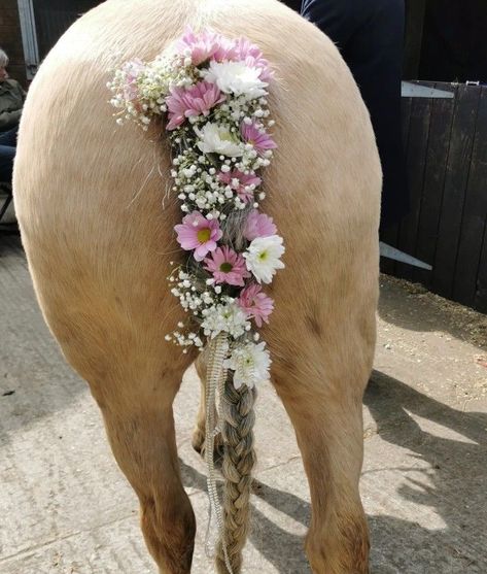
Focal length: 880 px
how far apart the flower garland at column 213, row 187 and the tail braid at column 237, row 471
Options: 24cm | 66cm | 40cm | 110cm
40cm
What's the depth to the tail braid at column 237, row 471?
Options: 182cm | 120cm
120cm
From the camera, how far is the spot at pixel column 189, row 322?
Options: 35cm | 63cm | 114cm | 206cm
114cm
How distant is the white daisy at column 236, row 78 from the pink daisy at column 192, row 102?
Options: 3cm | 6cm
6cm
